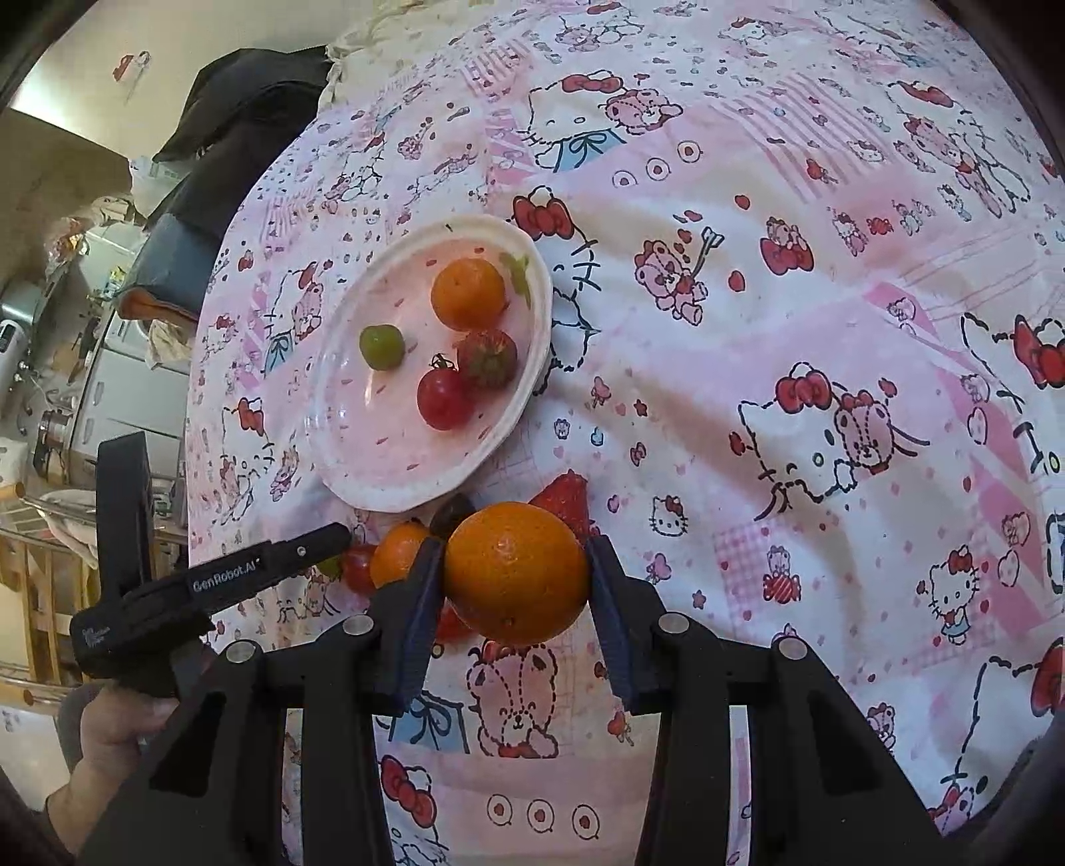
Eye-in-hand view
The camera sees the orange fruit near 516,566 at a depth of 9.8 centimetres.
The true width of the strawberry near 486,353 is 3.1 centimetres.
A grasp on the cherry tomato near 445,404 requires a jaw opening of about 2.9 centimetres.
